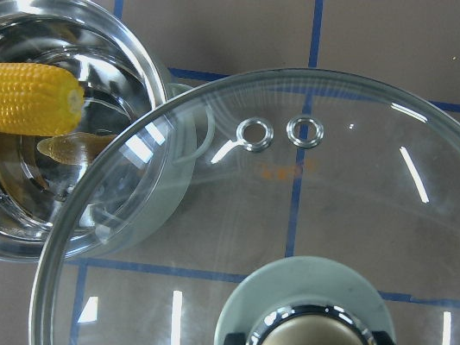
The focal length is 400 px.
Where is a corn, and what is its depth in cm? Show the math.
Position in the image: (39, 95)
Opposite edges: (40, 64), (40, 135)
Size in the image = 135 - 64 = 71 px
Physical size: about 5.4 cm
Depth = focal length * physical size / size in the image = 400 * 5.4 / 71 = 30.4 cm
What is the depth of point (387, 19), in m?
0.49
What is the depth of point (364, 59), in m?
0.49
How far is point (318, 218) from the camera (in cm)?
40.9
